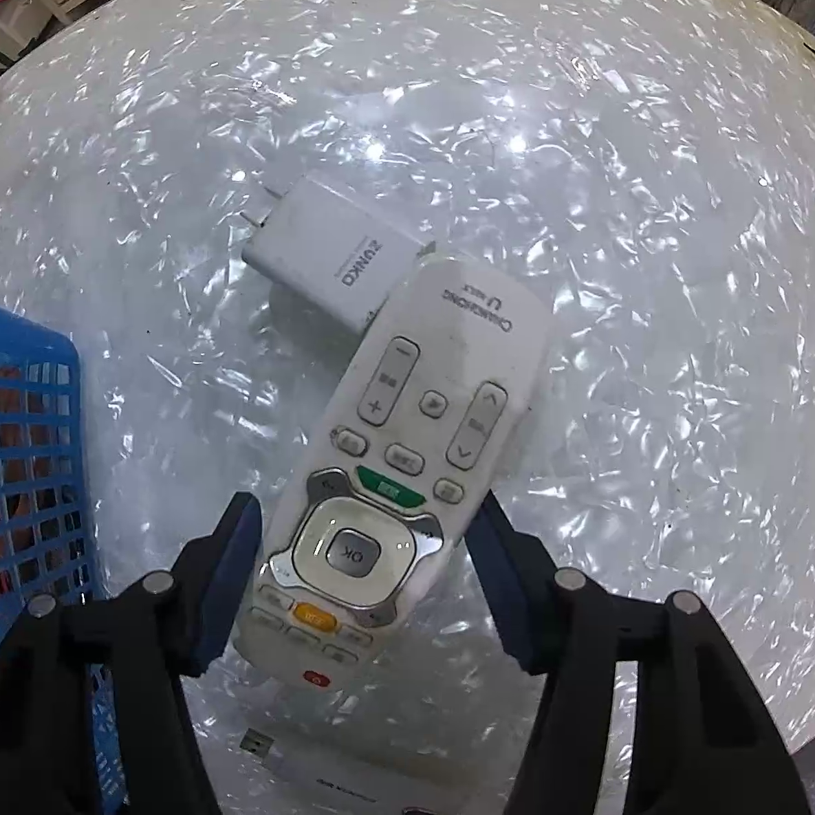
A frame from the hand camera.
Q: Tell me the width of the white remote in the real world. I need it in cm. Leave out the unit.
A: 4.4
